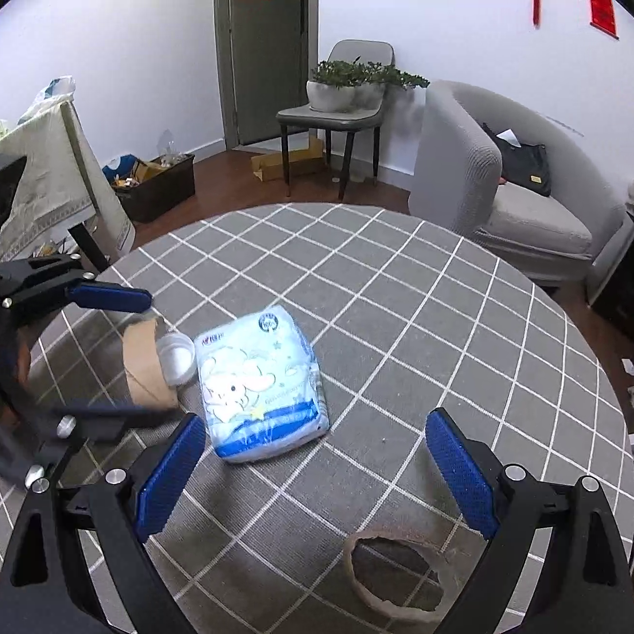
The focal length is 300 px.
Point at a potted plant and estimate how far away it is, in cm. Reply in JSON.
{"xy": [335, 80], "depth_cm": 87.8}
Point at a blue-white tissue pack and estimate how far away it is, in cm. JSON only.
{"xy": [260, 375], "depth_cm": 14.6}
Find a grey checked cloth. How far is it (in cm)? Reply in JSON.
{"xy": [414, 320], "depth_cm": 19.0}
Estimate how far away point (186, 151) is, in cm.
173.8
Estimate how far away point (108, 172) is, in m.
1.253
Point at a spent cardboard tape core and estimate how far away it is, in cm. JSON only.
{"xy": [148, 390], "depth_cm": 12.9}
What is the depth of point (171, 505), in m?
0.075
